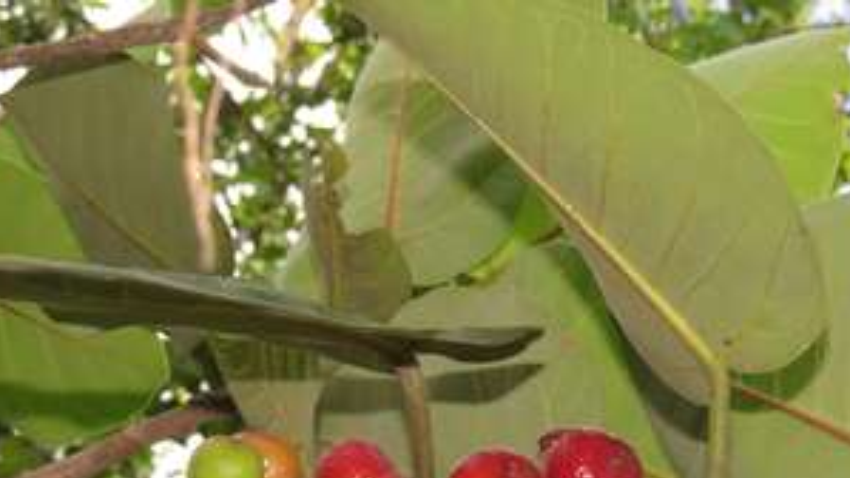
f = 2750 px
1. How far off is the drooping leaf at (510,419) from the twig at (75,468)? In meters, please.
0.059 m
